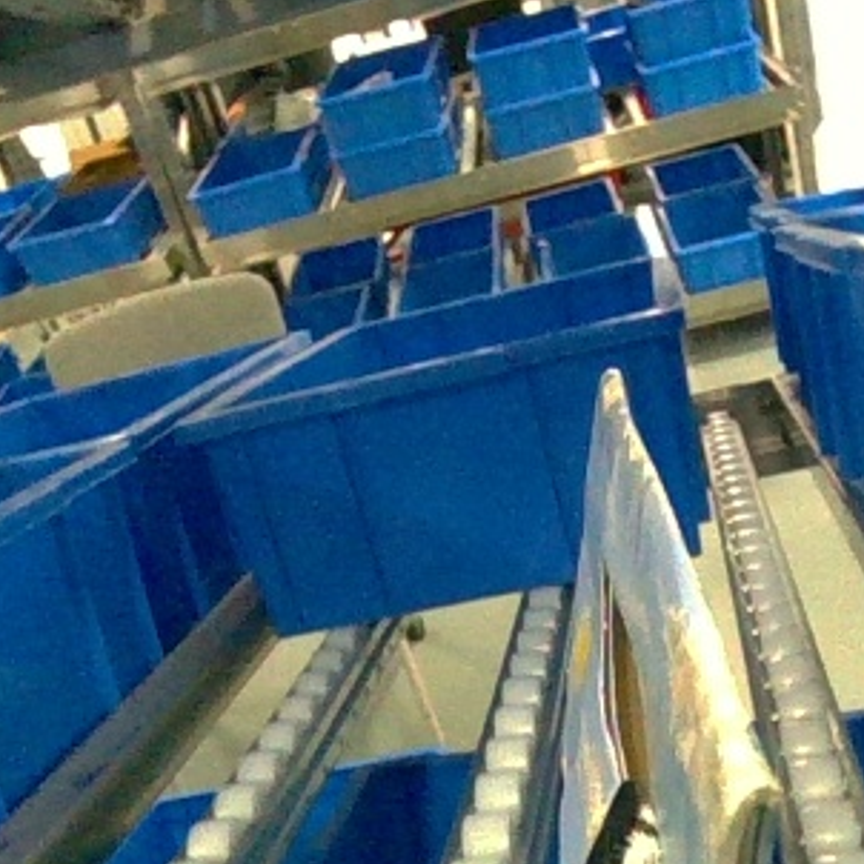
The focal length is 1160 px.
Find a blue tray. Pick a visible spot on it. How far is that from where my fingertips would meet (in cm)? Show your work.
Where the fingertips would meet: pixel (653, 820), depth ~ 10.0 cm
Blue tray: pixel (404, 467), depth ~ 75.6 cm
Ahead = object depth - fingertip depth = 75.6 - 10.0 = 65.6 cm
Right of the fingertips ~ -10.6 cm
Down from the fingertips ~ -8.3 cm
Distance = sqrt(ahead**2 + right**2 + down**2) = sqrt(65.6**2 + (-10.6)**2 + (-8.3)**2) = 67.0 cm
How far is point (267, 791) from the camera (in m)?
0.646
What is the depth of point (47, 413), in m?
1.115
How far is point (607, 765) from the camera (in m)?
0.123
